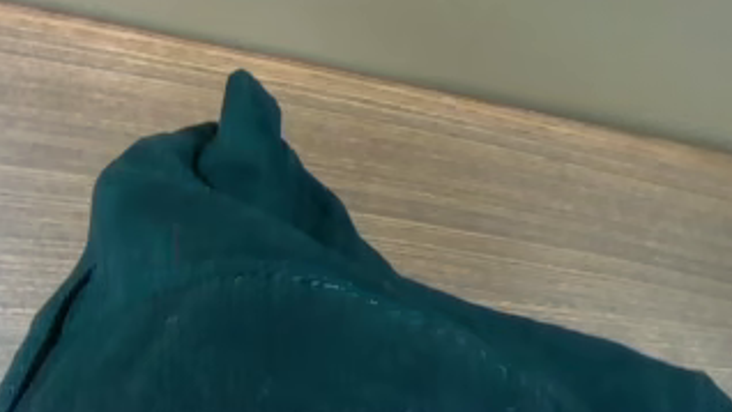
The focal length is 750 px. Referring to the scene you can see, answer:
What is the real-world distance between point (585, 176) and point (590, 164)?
1.2 centimetres

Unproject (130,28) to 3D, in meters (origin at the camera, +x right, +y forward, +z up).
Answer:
(-0.129, 0.432, 0.098)

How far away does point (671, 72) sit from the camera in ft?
1.477

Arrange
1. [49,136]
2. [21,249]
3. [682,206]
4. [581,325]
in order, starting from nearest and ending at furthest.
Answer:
1. [21,249]
2. [49,136]
3. [581,325]
4. [682,206]

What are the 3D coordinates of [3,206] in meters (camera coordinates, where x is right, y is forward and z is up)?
(-0.167, 0.364, 0.000)

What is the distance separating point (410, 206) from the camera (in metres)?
0.427

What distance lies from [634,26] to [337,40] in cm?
16.9

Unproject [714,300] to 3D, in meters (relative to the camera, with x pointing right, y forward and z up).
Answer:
(0.224, 0.457, -0.061)

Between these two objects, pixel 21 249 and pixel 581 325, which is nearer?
pixel 21 249

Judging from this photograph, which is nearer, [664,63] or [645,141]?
[664,63]

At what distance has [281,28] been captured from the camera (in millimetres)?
430

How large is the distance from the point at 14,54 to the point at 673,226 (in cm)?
40.1

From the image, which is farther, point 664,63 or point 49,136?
point 664,63

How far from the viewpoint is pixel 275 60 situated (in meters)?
0.449

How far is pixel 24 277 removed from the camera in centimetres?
35.0

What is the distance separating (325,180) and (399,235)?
0.167 feet

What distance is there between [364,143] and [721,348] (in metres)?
0.253

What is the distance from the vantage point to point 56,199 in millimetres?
373

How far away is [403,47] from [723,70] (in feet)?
0.653

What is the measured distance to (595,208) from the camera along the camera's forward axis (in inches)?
18.32

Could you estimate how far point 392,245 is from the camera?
0.411m

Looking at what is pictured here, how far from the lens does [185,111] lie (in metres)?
0.416

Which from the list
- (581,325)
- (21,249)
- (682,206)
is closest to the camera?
(21,249)
